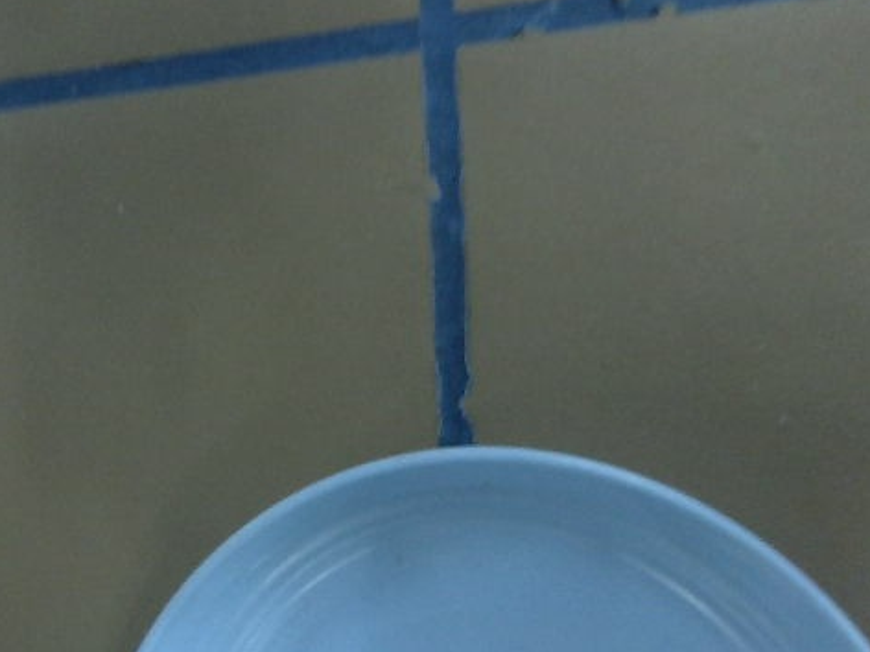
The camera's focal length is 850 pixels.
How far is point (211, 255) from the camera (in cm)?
24.8
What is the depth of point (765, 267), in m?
0.215
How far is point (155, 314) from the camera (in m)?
0.251
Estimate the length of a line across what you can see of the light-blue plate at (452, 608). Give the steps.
Actual size ≈ 15.6 cm
Edge pixels: (164, 610), (837, 610)
Size in the image = 837 - 164 = 673 px
